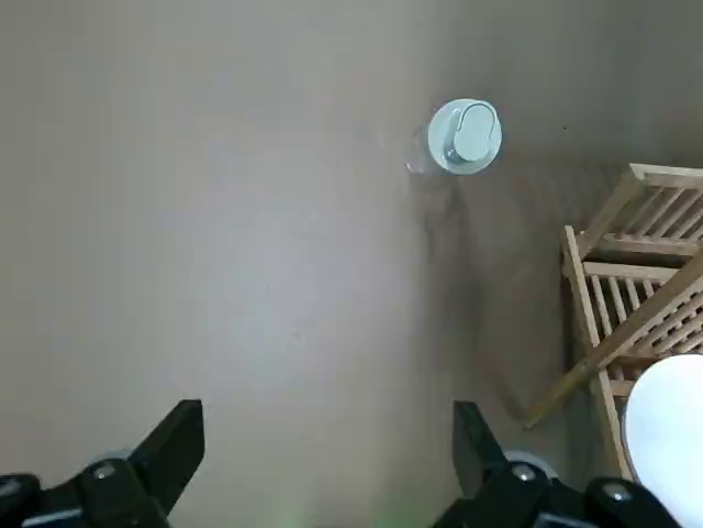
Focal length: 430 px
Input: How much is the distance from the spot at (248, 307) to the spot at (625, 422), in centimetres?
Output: 47 centimetres
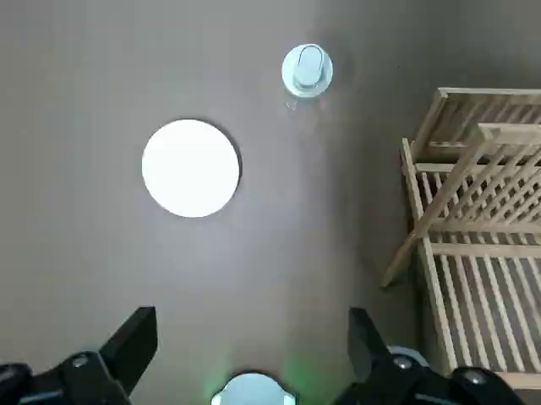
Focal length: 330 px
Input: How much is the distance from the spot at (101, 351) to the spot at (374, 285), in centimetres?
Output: 63 centimetres
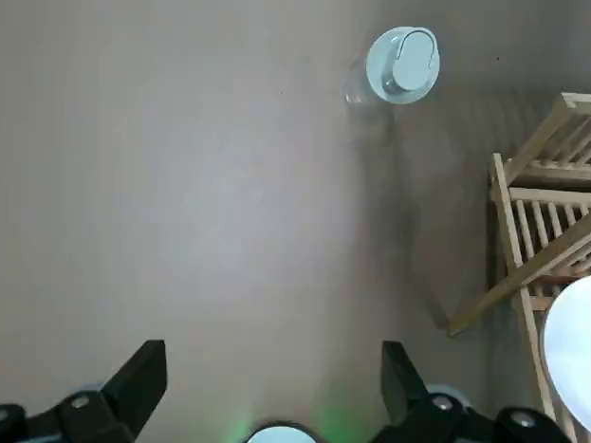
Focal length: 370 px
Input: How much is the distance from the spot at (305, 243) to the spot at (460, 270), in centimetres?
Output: 25 centimetres
